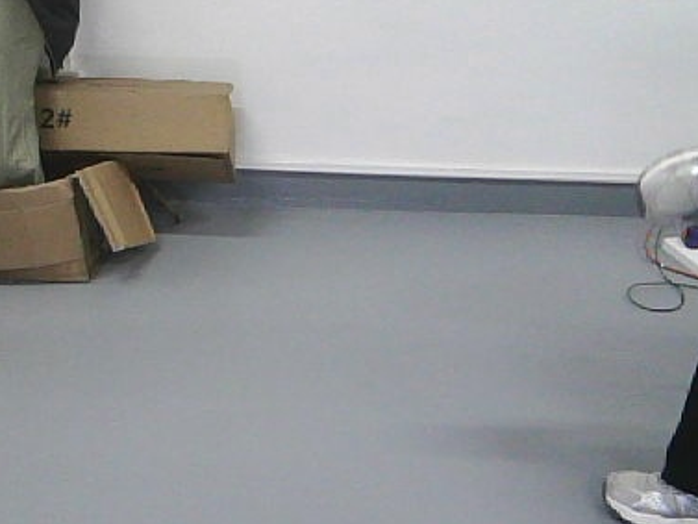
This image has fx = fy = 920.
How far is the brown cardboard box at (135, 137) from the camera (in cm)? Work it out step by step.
Real span ≈ 24.1 cm
Edges: (134, 174), (137, 80)
Apparent span = sqrt((137 - 134)^2 + (174 - 80)^2) = 94 px
Distance = focal length * real span / apparent span = 920 * 24.1 / 94 = 235.9 cm
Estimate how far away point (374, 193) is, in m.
2.687
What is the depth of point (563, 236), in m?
2.562
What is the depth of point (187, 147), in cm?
231.0
